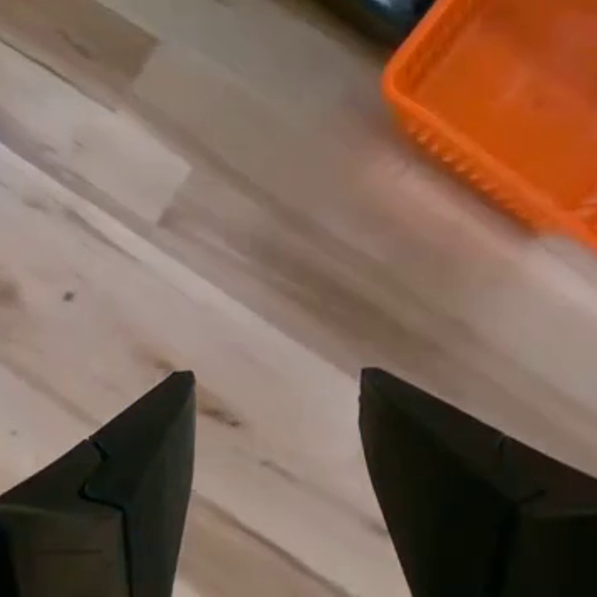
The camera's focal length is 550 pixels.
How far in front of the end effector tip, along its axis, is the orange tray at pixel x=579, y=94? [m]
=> 0.172 meters.
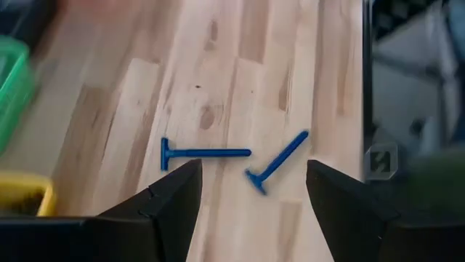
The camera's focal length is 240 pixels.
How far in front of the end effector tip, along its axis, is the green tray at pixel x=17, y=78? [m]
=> 0.124 meters.
